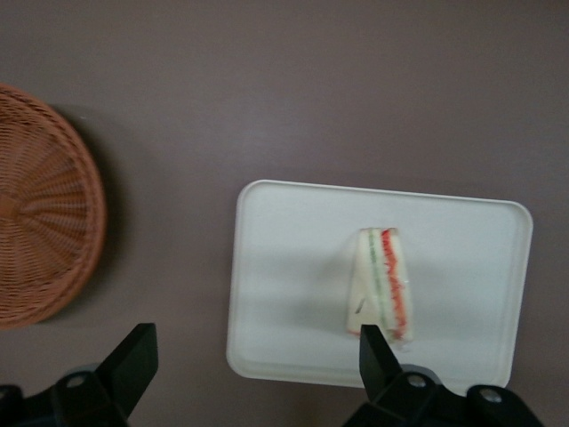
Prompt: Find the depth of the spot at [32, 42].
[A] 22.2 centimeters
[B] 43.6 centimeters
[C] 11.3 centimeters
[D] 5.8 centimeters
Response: [B]

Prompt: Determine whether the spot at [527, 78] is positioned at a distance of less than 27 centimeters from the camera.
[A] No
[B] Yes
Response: [A]

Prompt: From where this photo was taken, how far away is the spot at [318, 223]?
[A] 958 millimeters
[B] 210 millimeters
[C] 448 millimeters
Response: [C]

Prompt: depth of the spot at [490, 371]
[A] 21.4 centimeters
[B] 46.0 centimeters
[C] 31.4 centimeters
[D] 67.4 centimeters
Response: [B]

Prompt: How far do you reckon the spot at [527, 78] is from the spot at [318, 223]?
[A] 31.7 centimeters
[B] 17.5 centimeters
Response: [A]

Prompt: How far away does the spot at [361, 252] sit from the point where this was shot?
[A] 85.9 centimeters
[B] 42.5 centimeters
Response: [B]

